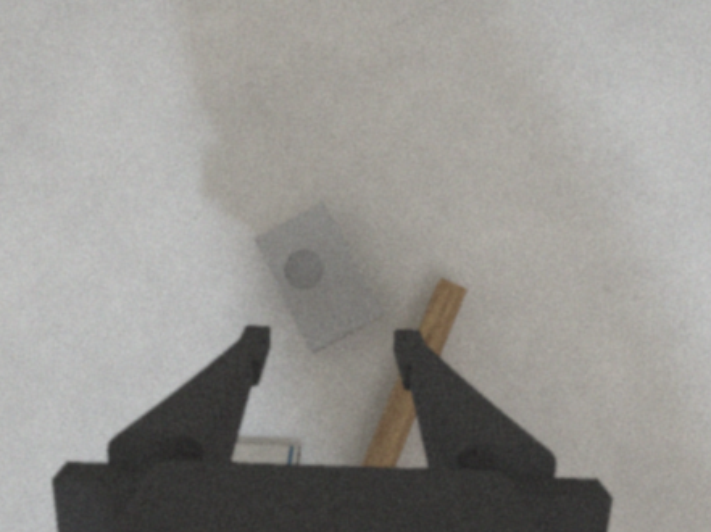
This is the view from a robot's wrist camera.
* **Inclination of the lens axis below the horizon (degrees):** 80 degrees
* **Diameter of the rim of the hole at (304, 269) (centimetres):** 2.0 centimeters
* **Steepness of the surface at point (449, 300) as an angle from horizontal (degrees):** 0 degrees
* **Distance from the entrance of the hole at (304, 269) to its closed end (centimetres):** 0.6 centimeters
